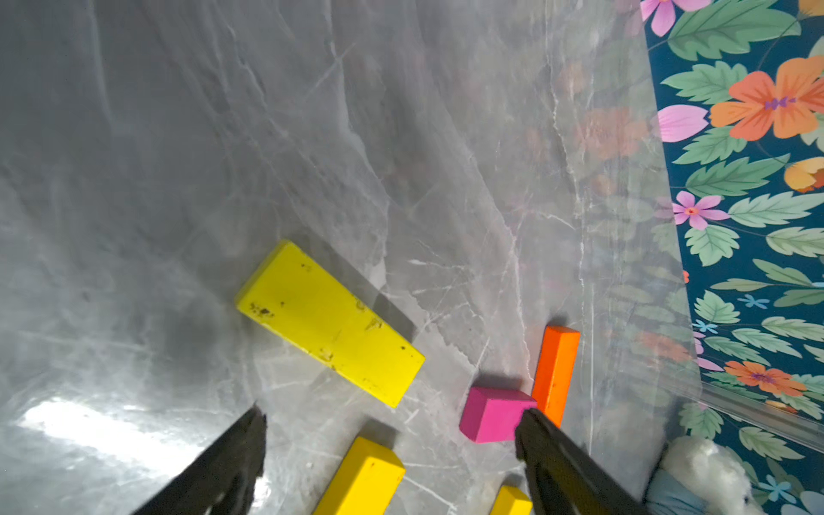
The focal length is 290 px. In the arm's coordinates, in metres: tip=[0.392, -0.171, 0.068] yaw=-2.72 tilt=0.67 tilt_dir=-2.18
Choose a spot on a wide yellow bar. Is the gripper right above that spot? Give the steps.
Wide yellow bar: at (290, 297)
Going straight down, the gripper lands at: (349, 371)
Offset right in the picture ≈ -0.024 m
Offset up in the picture ≈ 0.035 m
Picture right, in the arm's axes = (cos(yaw), sin(yaw)) = (cos(-2.72), sin(-2.72)) = (-0.912, -0.409)
Picture up, in the arm's axes = (-sin(yaw), cos(yaw)) = (0.409, -0.912)
Move = offset right × picture right + offset up × picture up = -0.024 × (-0.912, -0.409) + 0.035 × (0.409, -0.912) = (0.036, -0.022) m
Goal = tip + move = (0.392, -0.171) + (0.036, -0.022) = (0.428, -0.193) m
Distance to move = √(0.036² + (-0.022)²) = 0.042 m
Lined up (within 0.02 m)? 0.042 ≥ 0.02, so no
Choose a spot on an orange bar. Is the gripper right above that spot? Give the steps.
Orange bar: at (559, 347)
Going straight down, the gripper lands at: (349, 371)
Offset right in the picture ≈ 0.172 m
Offset up in the picture ≈ -0.031 m, ignoring height (the point only appears above the landing spot because of the viewpoint)
Picture right, in the arm's axes = (cos(yaw), sin(yaw)) = (cos(-2.72), sin(-2.72)) = (-0.912, -0.409)
Picture up, in the arm's axes = (-sin(yaw), cos(yaw)) = (0.409, -0.912)
Move = offset right × picture right + offset up × picture up = 0.172 × (-0.912, -0.409) + (-0.031) × (0.409, -0.912) = (-0.170, -0.042) m
Goal = tip + move = (0.392, -0.171) + (-0.170, -0.042) = (0.222, -0.213) m
Distance to move = √((-0.170)² + (-0.042)²) = 0.175 m
Lined up (within 0.02 m)? 0.175 ≥ 0.02, so no
